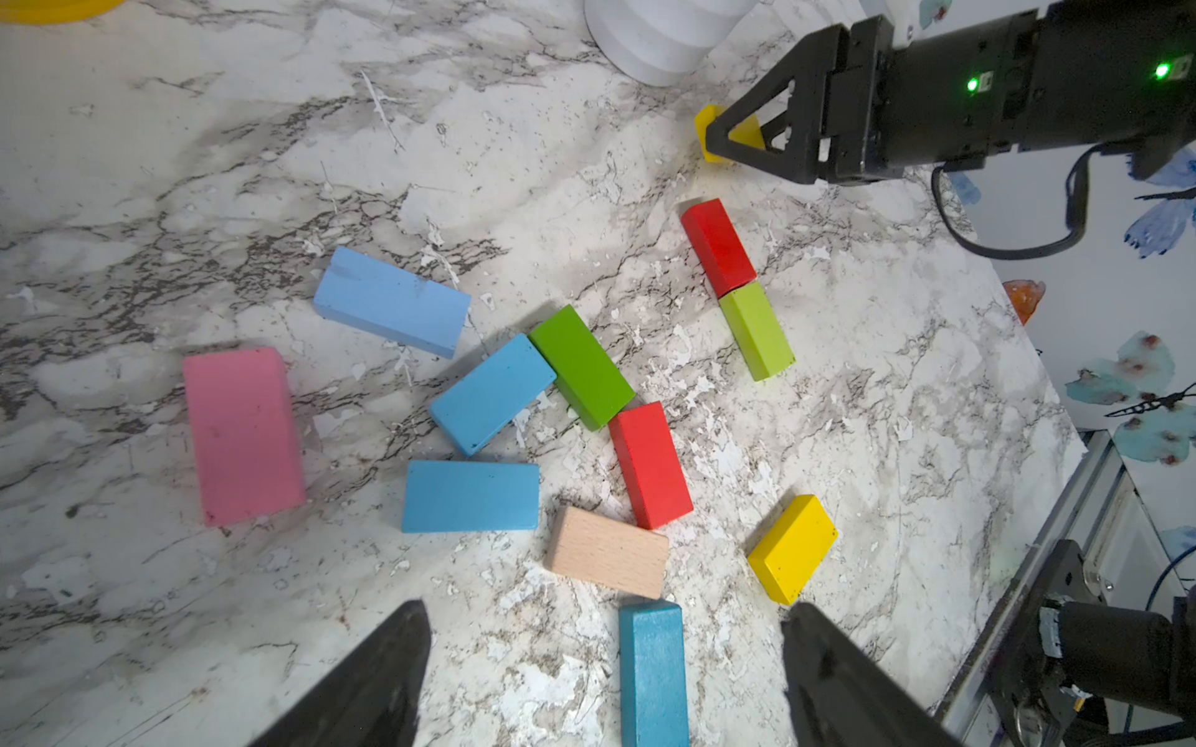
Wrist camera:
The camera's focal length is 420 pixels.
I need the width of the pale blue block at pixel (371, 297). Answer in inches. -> 1.2
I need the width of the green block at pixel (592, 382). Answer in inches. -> 1.2
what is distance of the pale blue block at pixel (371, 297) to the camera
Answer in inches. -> 7.4
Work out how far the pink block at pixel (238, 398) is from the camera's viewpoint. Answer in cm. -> 15.9
